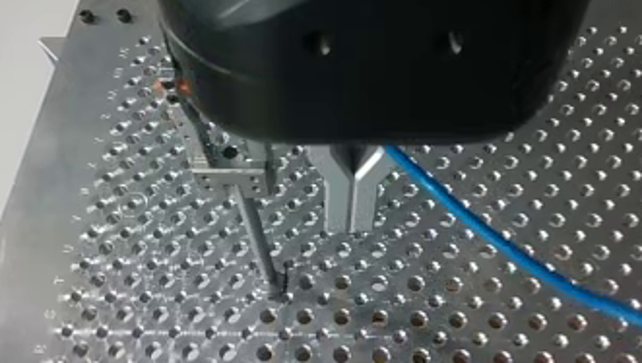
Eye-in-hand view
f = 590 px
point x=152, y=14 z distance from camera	453 millimeters
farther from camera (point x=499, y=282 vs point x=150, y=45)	point x=150, y=45
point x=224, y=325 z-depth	317 millimeters
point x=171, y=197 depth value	363 millimeters
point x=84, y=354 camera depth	314 millimeters
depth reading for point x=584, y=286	316 millimeters
